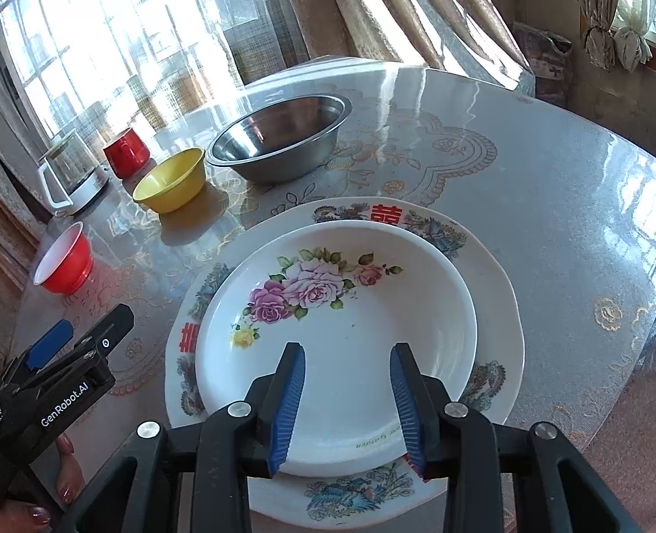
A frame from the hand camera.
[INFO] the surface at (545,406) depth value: 12.6 cm
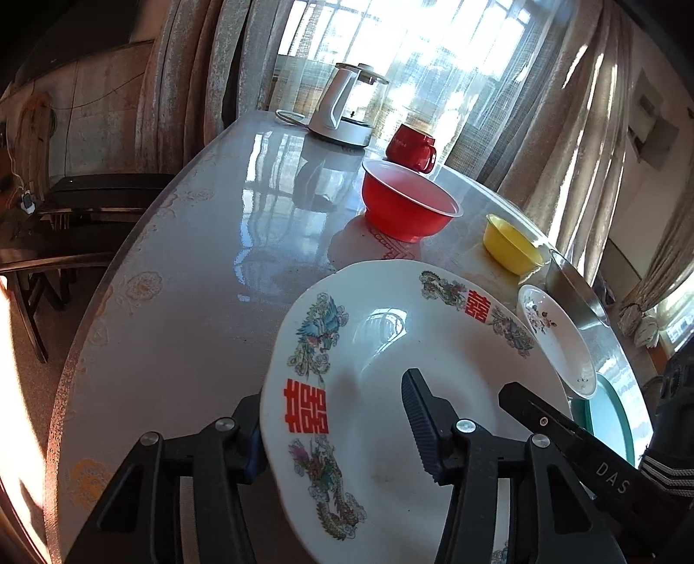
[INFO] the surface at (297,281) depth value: 17.6 cm
